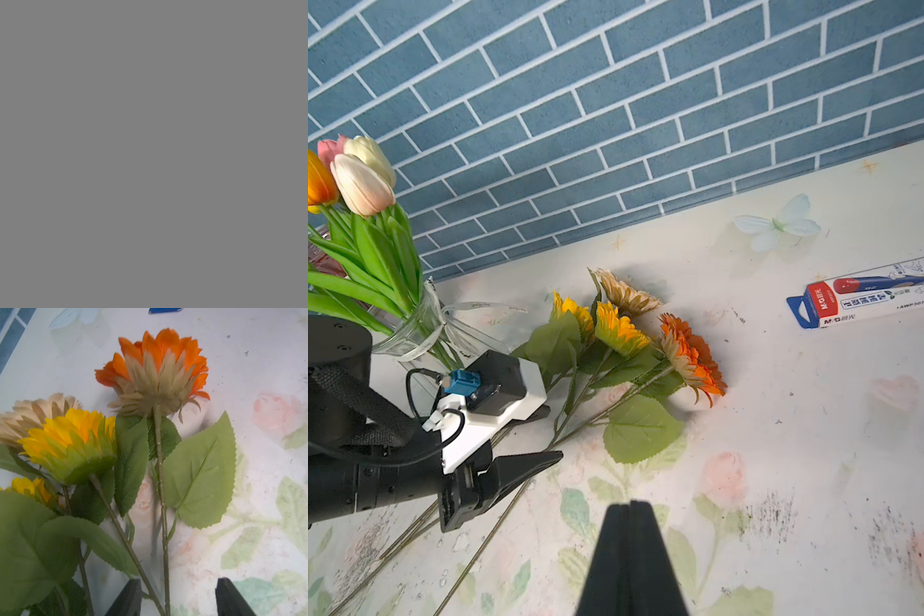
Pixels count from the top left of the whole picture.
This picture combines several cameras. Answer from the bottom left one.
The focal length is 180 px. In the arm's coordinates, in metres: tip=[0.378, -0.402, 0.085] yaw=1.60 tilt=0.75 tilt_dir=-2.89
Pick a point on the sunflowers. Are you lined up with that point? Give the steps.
Sunflowers: at (158, 372)
Where the gripper would land if lowered straight down: (194, 559)
Error right in the image ≈ -0.011 m
Error up in the image ≈ 0.119 m
Image right, in the arm's axes = (cos(yaw), sin(yaw)) = (cos(1.60), sin(1.60)) = (-0.029, 1.000)
Image up, in the arm's axes = (-sin(yaw), cos(yaw)) = (-1.000, -0.029)
Move = error right * image right + error up * image up = -0.011 * (-0.029, 1.000) + 0.119 * (-1.000, -0.029) = (-0.119, -0.014) m
Target = tip + move = (0.378, -0.402) + (-0.119, -0.014) = (0.259, -0.416) m
Length of the move = sqrt((-0.119)^2 + (-0.014)^2) = 0.120 m
Lined up (within 0.02 m)? 0.120 >= 0.02, so no
